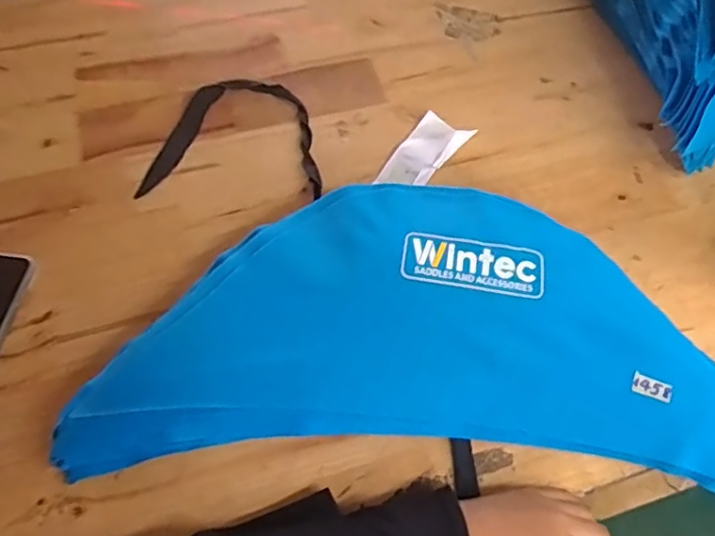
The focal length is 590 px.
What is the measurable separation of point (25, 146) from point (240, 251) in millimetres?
385

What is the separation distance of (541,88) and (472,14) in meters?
0.149

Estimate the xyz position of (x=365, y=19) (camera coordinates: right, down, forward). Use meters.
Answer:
(0.016, -0.317, 0.789)

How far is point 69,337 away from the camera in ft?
1.927

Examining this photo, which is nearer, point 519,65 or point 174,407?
point 174,407

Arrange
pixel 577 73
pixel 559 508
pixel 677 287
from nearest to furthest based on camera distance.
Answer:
1. pixel 559 508
2. pixel 677 287
3. pixel 577 73

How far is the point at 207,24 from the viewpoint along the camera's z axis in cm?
80.6

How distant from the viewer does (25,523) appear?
0.502 metres

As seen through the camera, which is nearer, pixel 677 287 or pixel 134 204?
pixel 677 287

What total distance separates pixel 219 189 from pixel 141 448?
0.281m

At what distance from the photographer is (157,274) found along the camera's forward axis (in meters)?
0.625

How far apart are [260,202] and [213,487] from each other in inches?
11.70

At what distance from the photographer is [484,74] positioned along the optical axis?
0.739m

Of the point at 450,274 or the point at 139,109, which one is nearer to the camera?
the point at 450,274

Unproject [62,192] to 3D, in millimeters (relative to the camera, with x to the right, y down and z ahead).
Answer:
(-299, -75, 668)

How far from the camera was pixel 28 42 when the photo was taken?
0.792 meters

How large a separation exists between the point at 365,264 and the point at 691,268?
346 mm

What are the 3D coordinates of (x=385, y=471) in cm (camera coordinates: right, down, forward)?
(2.5, 17.5, 49.8)

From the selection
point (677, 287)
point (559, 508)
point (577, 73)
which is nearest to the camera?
point (559, 508)

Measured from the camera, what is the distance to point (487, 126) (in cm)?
68.9

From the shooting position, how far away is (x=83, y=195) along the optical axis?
0.668m

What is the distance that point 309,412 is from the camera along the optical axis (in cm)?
51.3

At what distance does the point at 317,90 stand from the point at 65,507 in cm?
50.0
